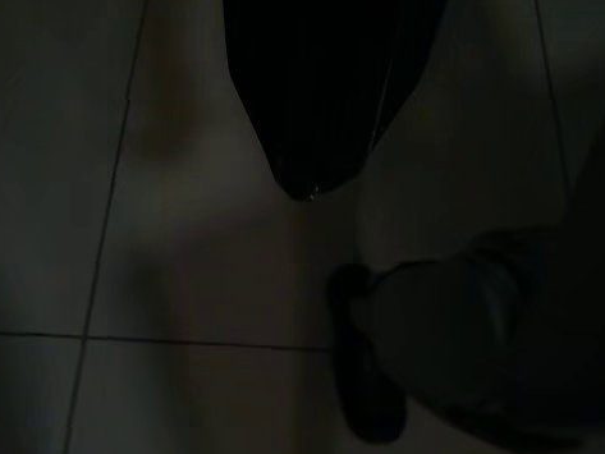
How far is the surface at x=376, y=117 from the surface at x=117, y=411, in centimetres? Answer: 56.0
The surface at x=218, y=339 and the surface at x=376, y=117: which of them is farther from the lens? Answer: surface at x=218, y=339
How far from the camera would you say the surface at x=117, y=411 is, in centimetres? Answer: 54.6
Which sits closer to the camera, the surface at x=477, y=427 or the surface at x=322, y=381, in this frame? Answer: surface at x=477, y=427
I want the one farther from the camera, the surface at x=357, y=256 or the surface at x=490, y=274. Answer: surface at x=357, y=256
